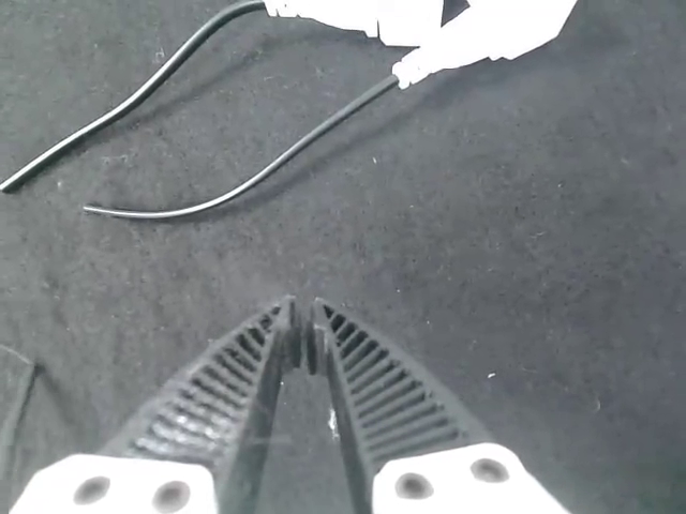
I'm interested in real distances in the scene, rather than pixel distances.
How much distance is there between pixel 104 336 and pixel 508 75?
0.564ft

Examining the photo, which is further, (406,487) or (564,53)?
(564,53)

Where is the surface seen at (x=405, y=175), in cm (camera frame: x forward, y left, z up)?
(17.0, -2.4, 2.6)

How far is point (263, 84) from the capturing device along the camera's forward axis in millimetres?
183

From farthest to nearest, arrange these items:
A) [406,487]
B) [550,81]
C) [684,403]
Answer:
[550,81] > [684,403] > [406,487]

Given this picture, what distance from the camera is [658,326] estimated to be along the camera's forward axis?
0.151 m

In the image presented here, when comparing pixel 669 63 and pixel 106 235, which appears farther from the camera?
pixel 106 235

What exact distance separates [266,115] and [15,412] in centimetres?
14.5

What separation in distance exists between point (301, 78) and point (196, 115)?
4.2cm

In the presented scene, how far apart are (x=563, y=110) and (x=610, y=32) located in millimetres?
32

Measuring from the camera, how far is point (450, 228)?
0.165m

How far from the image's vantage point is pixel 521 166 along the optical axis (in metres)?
0.164

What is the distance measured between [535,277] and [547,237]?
1.4cm

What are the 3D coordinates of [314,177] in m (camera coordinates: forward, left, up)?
(0.175, 0.008, 0.026)

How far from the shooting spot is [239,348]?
0.106 m

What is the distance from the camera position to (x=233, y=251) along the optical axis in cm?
17.6

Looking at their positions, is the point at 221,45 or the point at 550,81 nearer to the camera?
the point at 550,81

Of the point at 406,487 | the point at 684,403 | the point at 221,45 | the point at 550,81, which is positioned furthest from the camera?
the point at 221,45

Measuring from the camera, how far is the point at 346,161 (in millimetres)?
174

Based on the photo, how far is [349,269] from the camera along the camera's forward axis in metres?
0.169

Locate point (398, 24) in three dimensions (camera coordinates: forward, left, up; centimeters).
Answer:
(16.6, -2.1, 7.7)

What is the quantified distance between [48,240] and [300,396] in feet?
0.377

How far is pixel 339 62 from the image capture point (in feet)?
0.590
